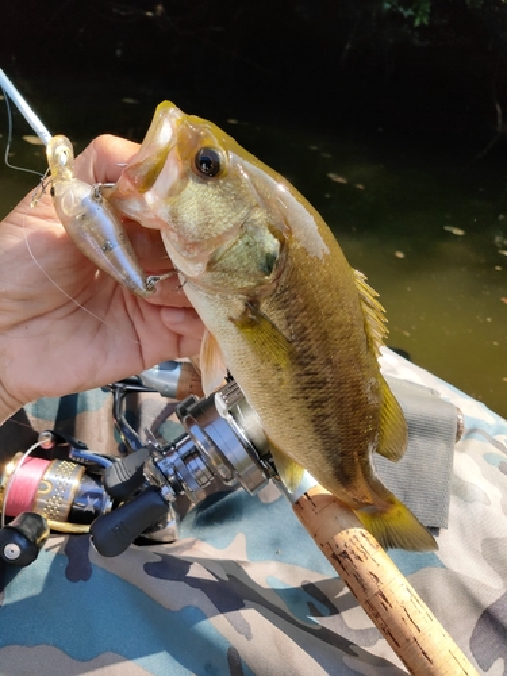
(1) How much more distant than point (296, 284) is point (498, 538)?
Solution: about 4.9 inches
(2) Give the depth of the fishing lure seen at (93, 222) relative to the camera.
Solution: about 12.7 inches
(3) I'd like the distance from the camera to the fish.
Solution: about 13.6 inches
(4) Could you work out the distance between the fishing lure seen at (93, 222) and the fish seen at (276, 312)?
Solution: about 3.1 inches
